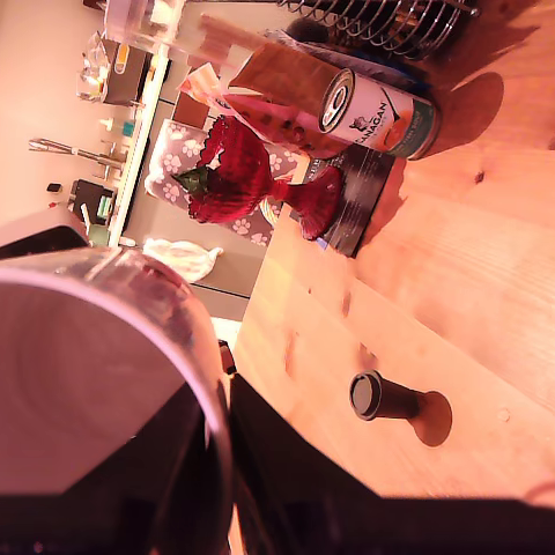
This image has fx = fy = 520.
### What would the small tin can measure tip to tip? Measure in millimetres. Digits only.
100

